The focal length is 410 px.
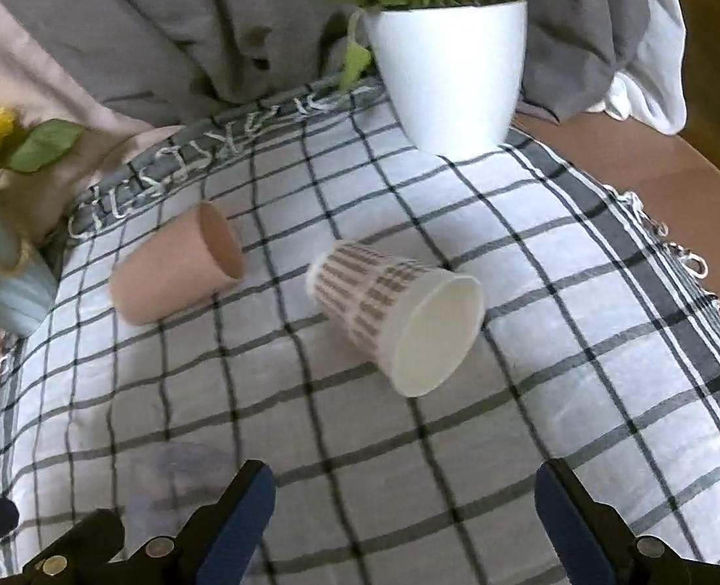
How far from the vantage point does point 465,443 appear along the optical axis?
0.208m

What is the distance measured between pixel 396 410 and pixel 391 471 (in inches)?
1.44

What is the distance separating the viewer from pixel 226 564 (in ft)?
0.234

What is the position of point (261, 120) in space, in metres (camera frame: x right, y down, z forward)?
(-0.122, -0.212, 0.455)

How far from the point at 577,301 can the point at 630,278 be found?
5.0 centimetres

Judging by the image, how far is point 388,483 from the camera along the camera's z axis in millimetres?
204

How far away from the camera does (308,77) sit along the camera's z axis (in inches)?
17.20

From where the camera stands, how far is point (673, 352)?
0.203 metres

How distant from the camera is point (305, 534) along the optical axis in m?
0.197

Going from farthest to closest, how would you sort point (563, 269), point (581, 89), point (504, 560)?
point (581, 89)
point (563, 269)
point (504, 560)

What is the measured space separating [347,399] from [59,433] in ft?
0.938

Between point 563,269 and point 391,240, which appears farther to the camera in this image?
point 391,240

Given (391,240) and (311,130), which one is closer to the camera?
(391,240)

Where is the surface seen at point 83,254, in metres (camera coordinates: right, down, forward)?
(-0.371, -0.066, 0.450)

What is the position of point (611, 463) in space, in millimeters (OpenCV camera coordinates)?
(138, 90, 177)

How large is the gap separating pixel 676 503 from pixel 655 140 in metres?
0.388

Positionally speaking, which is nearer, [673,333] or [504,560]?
[504,560]

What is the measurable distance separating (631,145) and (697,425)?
31.1cm

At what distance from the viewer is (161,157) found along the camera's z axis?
44.8 cm

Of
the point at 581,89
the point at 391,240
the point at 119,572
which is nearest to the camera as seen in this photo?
the point at 119,572

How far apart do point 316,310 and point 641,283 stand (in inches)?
9.26

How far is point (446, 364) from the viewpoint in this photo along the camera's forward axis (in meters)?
0.230

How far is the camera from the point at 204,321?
0.312 meters
